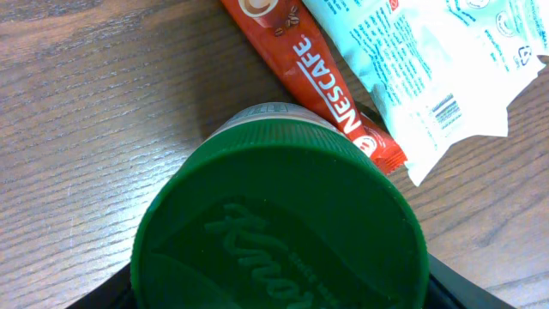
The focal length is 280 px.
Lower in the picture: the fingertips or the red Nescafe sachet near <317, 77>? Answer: The fingertips.
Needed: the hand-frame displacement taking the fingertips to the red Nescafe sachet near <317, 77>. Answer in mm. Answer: Right: 20 mm, up: 50 mm and forward: 56 mm.
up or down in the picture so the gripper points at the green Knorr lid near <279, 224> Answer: Up.
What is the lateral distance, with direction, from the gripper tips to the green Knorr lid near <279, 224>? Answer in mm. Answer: Right: 2 mm.
